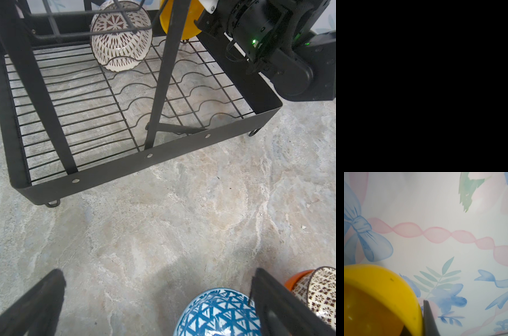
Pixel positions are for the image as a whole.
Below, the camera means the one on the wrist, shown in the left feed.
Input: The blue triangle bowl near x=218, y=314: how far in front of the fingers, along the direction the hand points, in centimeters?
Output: The blue triangle bowl near x=218, y=314 is 6.8 cm ahead.
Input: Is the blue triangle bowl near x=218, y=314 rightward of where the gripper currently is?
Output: Yes.
